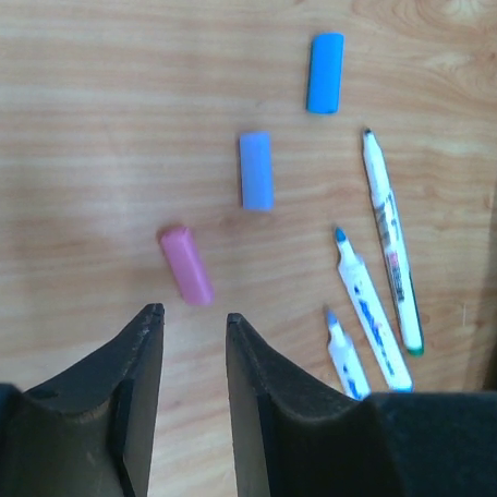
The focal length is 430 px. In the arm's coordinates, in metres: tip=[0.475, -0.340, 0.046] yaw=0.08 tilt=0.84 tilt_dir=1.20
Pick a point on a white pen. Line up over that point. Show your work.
White pen: pixel (388, 220)
Spot straight below the gripper: (164, 301)
Error right in the image ~ 0.114 m
Error up in the image ~ 0.034 m
Image right, in the arm's axes = (cos(yaw), sin(yaw)) = (cos(0.08), sin(0.08)) = (0.997, 0.080)
Image up, in the arm's axes = (-sin(yaw), cos(yaw)) = (-0.080, 0.997)
Move = error right * image right + error up * image up = 0.114 * (0.997, 0.080) + 0.034 * (-0.080, 0.997) = (0.111, 0.043) m
New position = tip + move = (0.475, -0.340) + (0.111, 0.043) = (0.586, -0.297) m
Length of the move = sqrt(0.111**2 + 0.043**2) = 0.119 m
Lined up before the move (within 0.02 m)? 0.119 >= 0.02, so no
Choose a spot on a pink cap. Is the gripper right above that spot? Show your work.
Pink cap: pixel (178, 242)
Spot straight below the gripper: (164, 301)
Error right in the image ~ 0.002 m
Error up in the image ~ 0.025 m
Image right, in the arm's axes = (cos(yaw), sin(yaw)) = (cos(0.08), sin(0.08)) = (0.997, 0.080)
Image up, in the arm's axes = (-sin(yaw), cos(yaw)) = (-0.080, 0.997)
Move = error right * image right + error up * image up = 0.002 * (0.997, 0.080) + 0.025 * (-0.080, 0.997) = (0.000, 0.025) m
New position = tip + move = (0.475, -0.340) + (0.000, 0.025) = (0.475, -0.315) m
Length of the move = sqrt(0.000**2 + 0.025**2) = 0.025 m
Lined up (within 0.02 m)? 0.025 >= 0.02, so no
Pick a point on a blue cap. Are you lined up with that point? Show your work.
Blue cap: pixel (255, 144)
Spot straight below the gripper: (164, 301)
Error right in the image ~ 0.033 m
Error up in the image ~ 0.064 m
Image right, in the arm's axes = (cos(yaw), sin(yaw)) = (cos(0.08), sin(0.08)) = (0.997, 0.080)
Image up, in the arm's axes = (-sin(yaw), cos(yaw)) = (-0.080, 0.997)
Move = error right * image right + error up * image up = 0.033 * (0.997, 0.080) + 0.064 * (-0.080, 0.997) = (0.028, 0.066) m
New position = tip + move = (0.475, -0.340) + (0.028, 0.066) = (0.503, -0.274) m
Length of the move = sqrt(0.028**2 + 0.066**2) = 0.072 m
Lined up (within 0.02 m)? 0.072 >= 0.02, so no
